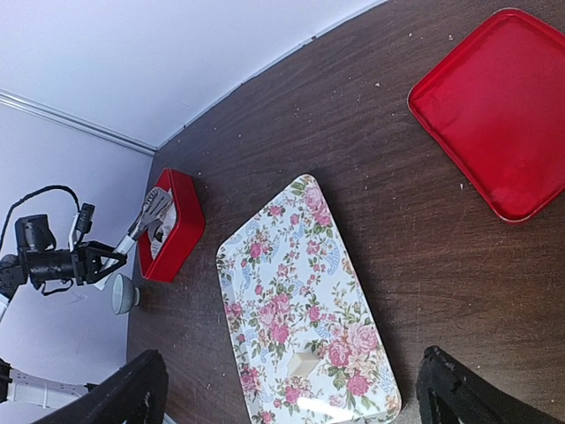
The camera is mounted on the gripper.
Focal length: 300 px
Compared with the floral tray @ (295, 298), is the red lid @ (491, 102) on the right or the left in the picture? right
Relative to where the floral tray @ (295, 298) is, is the red lid closer to the lens or farther from it? closer
Picture-wise, is the floral tray @ (295, 298) up or down from the red lid? down
